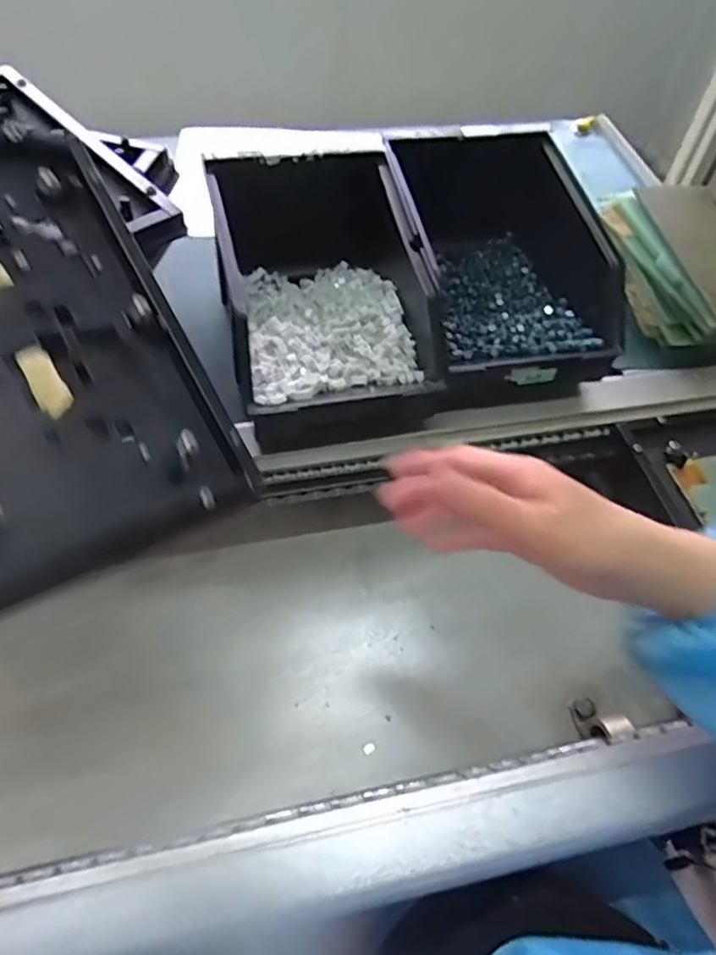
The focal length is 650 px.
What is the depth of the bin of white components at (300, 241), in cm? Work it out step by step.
Edge pixels: (306, 155), (349, 441)
True size ≈ 23.9 cm
Size in the image = √((349 - 306)² + (441 - 155)²) = 289 px
Distance from the camera = focal length × true size / size in the image = 650 × 23.9 / 289 = 53.8 cm
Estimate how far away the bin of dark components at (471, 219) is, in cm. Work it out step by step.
Edge pixels: (488, 134), (550, 396)
True size ≈ 23.2 cm
Size in the image = √((550 - 488)² + (396 - 134)²) = 269 px
Distance from the camera = focal length × true size / size in the image = 650 × 23.2 / 269 = 56.1 cm
